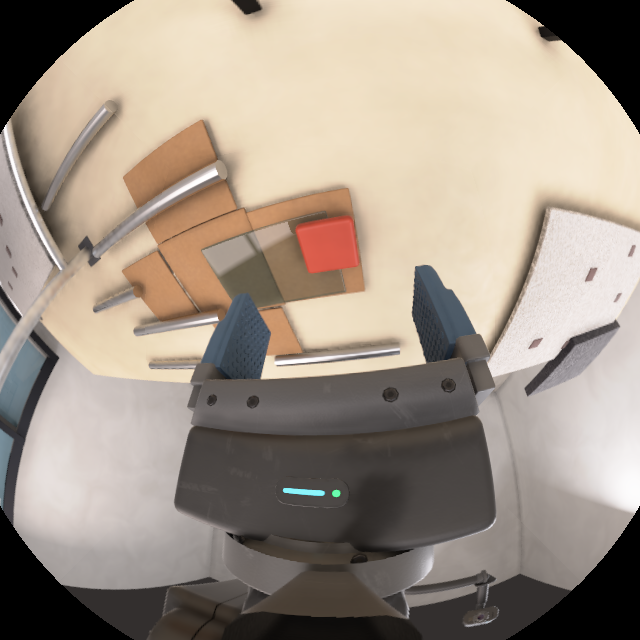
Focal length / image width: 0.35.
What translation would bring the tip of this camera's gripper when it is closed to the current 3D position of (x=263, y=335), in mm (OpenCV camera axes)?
(-44, 20, 9)

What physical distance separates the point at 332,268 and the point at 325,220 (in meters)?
0.04

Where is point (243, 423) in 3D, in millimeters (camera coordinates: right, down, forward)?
(-24, 33, 62)

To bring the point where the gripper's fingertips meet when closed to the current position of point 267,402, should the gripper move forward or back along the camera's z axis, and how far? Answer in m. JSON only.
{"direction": "back", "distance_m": 0.064}

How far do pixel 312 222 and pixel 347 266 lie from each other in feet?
0.16

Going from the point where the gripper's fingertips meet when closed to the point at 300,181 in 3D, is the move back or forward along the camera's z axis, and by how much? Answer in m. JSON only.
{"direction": "forward", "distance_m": 0.026}

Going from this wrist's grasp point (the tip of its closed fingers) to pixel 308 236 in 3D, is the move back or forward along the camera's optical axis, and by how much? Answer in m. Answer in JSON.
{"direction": "forward", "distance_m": 0.042}

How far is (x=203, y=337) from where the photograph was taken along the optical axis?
31.5cm

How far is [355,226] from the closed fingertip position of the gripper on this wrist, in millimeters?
88

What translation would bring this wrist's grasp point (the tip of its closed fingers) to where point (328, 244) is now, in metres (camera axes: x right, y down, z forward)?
(-0.001, -0.052, 0.046)

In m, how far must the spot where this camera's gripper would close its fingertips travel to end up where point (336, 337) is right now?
0.17

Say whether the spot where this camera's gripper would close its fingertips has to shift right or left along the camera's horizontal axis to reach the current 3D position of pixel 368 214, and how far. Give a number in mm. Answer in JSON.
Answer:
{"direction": "right", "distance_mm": 34}

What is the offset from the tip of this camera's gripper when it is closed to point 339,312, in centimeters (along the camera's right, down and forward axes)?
(1.5, 0.1, 13.2)

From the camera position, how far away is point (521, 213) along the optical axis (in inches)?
5.67

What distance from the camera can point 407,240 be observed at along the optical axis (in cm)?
19.0

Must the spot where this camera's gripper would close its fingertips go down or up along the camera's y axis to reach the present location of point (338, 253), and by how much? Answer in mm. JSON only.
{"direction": "up", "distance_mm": 46}

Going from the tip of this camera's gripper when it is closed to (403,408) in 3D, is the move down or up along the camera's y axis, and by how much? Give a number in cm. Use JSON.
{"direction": "down", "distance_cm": 3.4}

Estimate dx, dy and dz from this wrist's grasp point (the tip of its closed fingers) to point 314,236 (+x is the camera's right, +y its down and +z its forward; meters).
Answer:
(-0.013, -0.058, 0.041)

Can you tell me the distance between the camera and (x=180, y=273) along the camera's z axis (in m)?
0.22

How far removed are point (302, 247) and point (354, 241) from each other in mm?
44
